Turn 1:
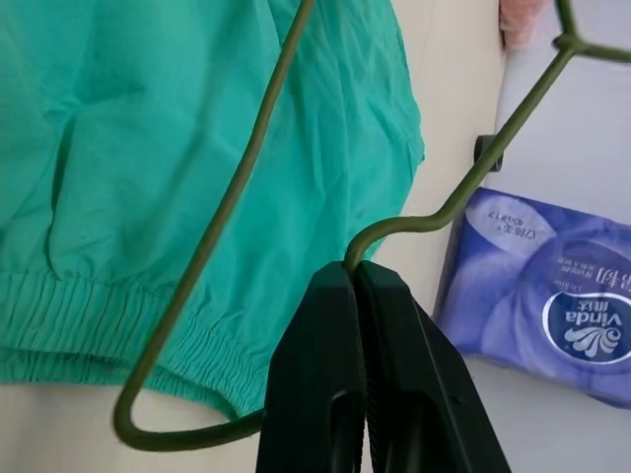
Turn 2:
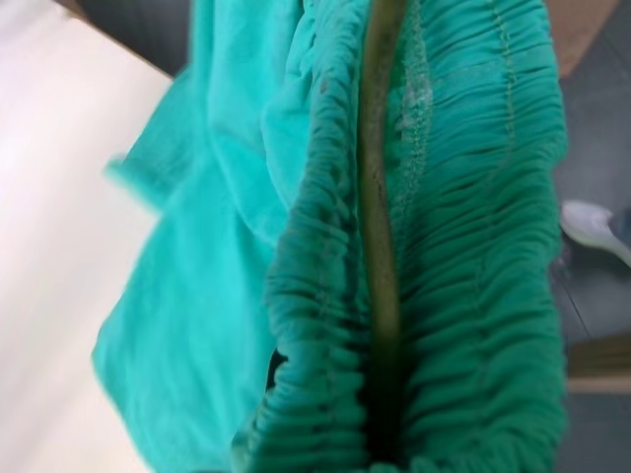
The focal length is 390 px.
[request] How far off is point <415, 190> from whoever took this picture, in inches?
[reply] 3.6 in
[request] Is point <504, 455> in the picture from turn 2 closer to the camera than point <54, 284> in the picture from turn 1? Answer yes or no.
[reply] yes
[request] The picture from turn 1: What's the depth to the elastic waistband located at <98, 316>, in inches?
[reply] 5.4 in
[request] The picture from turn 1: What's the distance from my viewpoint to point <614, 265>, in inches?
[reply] 21.2 in
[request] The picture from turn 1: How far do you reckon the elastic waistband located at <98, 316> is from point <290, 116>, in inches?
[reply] 5.8 in
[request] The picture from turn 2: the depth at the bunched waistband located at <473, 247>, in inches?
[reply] 3.3 in
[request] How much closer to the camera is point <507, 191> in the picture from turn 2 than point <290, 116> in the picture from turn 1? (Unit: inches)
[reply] 5.5 in
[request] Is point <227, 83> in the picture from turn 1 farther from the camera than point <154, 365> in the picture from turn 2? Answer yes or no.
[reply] no
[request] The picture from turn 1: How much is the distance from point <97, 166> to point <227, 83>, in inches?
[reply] 2.5 in
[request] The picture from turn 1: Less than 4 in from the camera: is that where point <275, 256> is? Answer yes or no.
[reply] no
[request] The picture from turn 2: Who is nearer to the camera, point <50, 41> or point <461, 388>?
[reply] point <461, 388>
